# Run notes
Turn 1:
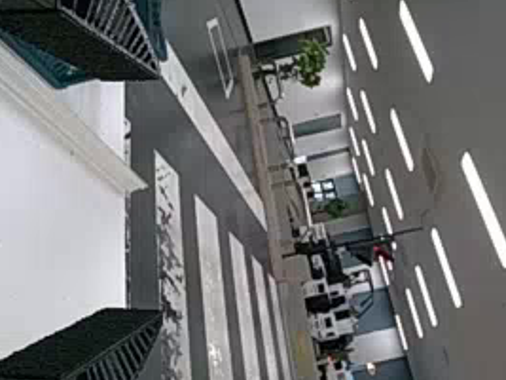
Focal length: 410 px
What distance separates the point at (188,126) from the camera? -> 393cm
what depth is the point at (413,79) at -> 576cm
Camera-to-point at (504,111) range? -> 321cm
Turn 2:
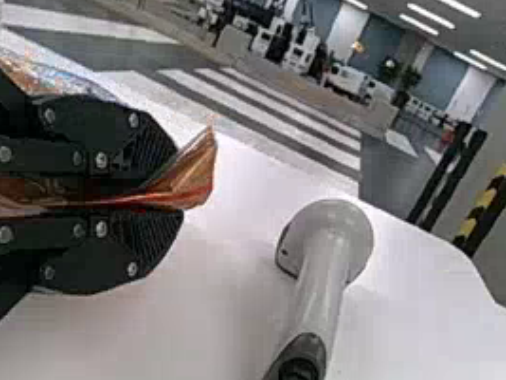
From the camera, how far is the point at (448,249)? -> 56cm
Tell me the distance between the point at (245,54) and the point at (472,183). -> 519cm
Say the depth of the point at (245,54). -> 681cm
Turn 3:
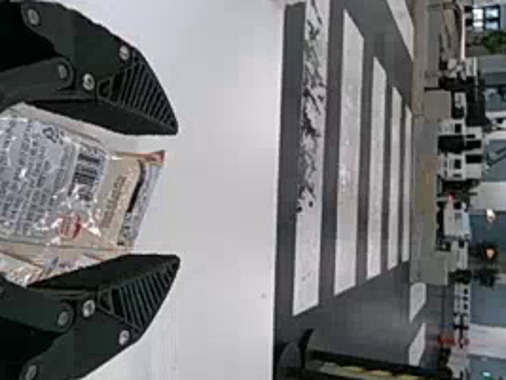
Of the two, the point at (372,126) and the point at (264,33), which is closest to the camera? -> the point at (264,33)
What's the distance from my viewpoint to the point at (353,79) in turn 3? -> 342cm
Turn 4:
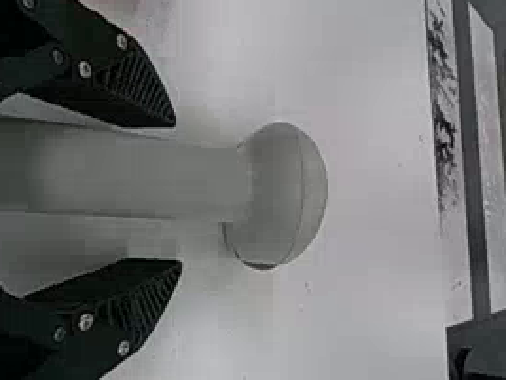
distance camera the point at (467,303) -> 225cm
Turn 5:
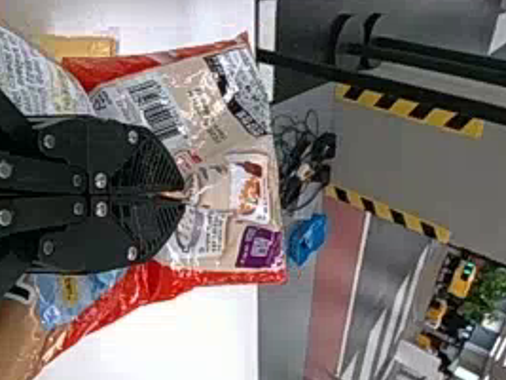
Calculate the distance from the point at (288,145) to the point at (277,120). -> 18cm
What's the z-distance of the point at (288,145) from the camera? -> 204cm
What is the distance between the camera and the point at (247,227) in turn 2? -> 40cm
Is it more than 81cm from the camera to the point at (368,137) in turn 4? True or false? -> false
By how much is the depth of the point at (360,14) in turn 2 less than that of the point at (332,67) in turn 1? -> 262cm
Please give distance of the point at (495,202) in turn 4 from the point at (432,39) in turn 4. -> 131cm
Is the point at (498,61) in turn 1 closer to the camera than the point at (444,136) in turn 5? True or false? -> false
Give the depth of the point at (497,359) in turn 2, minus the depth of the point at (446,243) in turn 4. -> -180cm
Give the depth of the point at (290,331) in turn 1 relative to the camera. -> 664cm
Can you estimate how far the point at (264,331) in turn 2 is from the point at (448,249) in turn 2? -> 40cm
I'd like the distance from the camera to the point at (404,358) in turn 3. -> 579cm
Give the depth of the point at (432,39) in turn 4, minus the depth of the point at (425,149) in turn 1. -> -359cm
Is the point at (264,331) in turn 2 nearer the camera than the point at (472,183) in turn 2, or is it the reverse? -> the point at (264,331) in turn 2
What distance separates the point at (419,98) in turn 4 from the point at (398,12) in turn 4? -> 9cm
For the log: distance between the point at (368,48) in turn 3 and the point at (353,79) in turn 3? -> 61cm
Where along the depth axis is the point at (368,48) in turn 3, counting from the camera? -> 380cm
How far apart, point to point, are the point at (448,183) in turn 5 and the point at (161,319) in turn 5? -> 181cm
